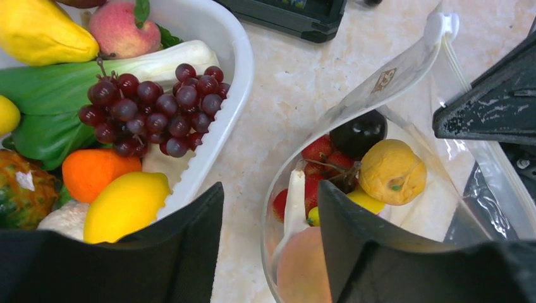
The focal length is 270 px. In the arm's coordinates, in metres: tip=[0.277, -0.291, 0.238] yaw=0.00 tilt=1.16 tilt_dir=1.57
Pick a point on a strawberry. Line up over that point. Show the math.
Strawberry: pixel (318, 149)
Where the gripper would land: (271, 214)
Offset right in the picture ≈ 0.053 m
Offset up in the picture ≈ 0.068 m
Picture right, in the arm's axes = (cos(yaw), sin(yaw)) = (cos(0.00), sin(0.00)) = (1.000, 0.000)
Picture up, in the arm's axes = (-sin(yaw), cos(yaw)) = (0.000, 1.000)
Move = offset right * picture right + offset up * picture up = 0.053 * (1.000, 0.000) + 0.068 * (0.000, 1.000) = (0.053, 0.068) m
Goal = tip + move = (0.277, -0.291) + (0.053, 0.068) = (0.330, -0.223) m
Length of the move = sqrt(0.053^2 + 0.068^2) = 0.086 m
Lined up before moving (within 0.02 m)? 0.086 >= 0.02, so no
